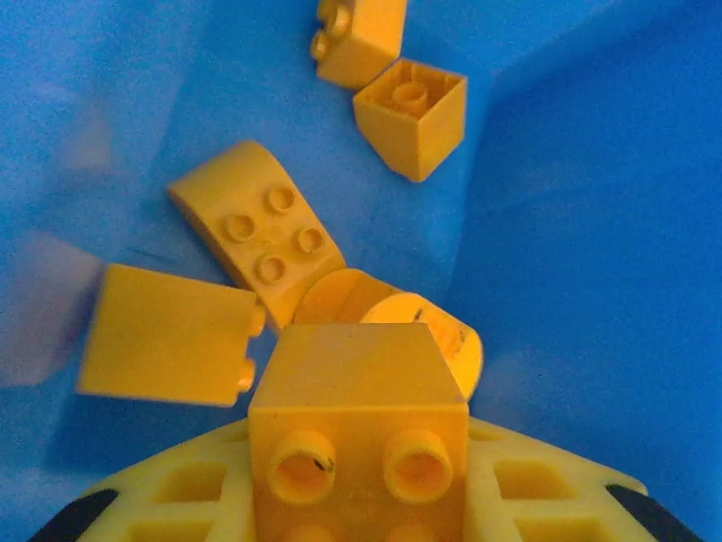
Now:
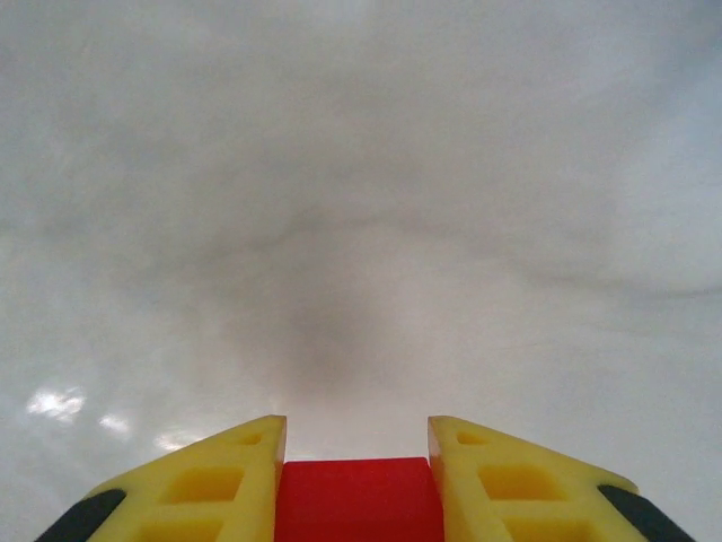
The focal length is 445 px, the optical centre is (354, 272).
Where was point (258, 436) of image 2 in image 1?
on the gripper
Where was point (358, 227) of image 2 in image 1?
out of view
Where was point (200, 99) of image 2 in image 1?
out of view
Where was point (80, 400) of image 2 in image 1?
out of view
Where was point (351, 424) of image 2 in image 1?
out of view
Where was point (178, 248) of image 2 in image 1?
out of view
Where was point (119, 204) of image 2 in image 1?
out of view
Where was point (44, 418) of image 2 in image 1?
out of view
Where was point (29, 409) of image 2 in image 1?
out of view
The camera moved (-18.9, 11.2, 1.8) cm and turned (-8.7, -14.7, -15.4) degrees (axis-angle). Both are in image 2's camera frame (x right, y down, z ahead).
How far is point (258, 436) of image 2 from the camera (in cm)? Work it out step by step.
In image 1: it moves with the camera, so can't triangulate
Estimated depth ≈ 8.0 cm
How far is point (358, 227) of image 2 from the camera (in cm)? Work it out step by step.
In image 1: out of view, so can't triangulate
Estimated depth ≈ 12.7 cm
